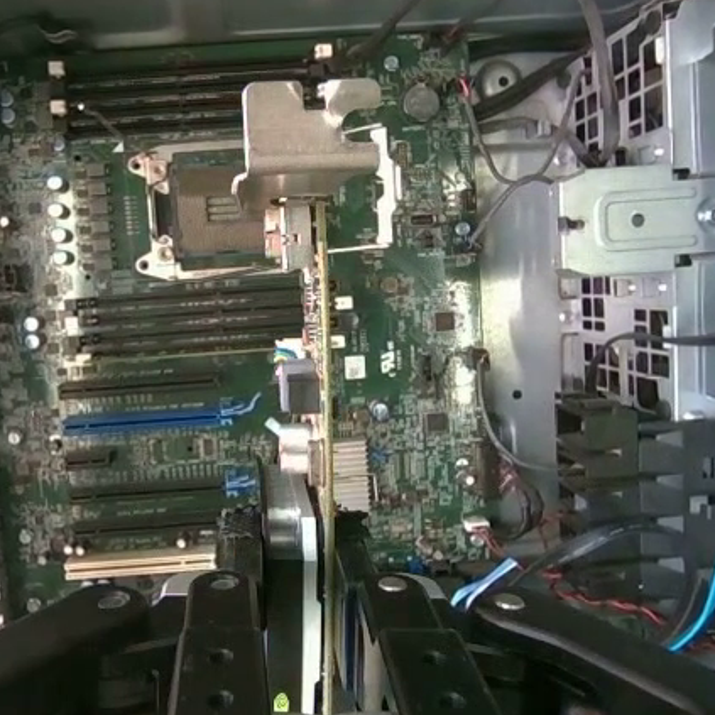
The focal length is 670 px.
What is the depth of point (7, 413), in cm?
38.0
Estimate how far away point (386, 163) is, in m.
0.325
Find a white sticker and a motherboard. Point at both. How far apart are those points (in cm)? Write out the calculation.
White sticker: at (355, 362), depth ~ 38.2 cm
Motherboard: at (134, 325), depth ~ 37.4 cm
Gap across the image ~ 12.7 cm
Depth gap = 38.2 - 37.4 = 0.8 cm
Total distance = sqrt(gap across the image**2 + depth gap**2) = sqrt(12.7**2 + 0.8**2) = 12.7 cm
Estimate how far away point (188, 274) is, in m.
0.375
